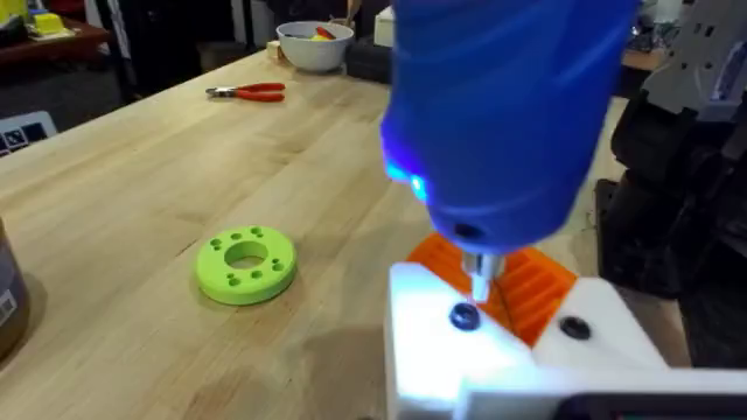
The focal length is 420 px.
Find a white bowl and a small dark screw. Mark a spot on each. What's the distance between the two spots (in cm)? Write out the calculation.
White bowl: pixel (313, 46), depth ≈ 79.2 cm
Small dark screw: pixel (466, 315), depth ≈ 11.1 cm
Gap in the image plane ≈ 36.4 cm
Depth gap = 79.2 - 11.1 = 68.1 cm
Total distance = sqrt(gap in the image plane^2 + depth gap^2) = sqrt(36.4^2 + 68.1^2) = 77.2 cm
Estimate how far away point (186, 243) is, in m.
0.422
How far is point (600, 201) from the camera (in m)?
0.515
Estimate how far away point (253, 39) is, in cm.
267.8
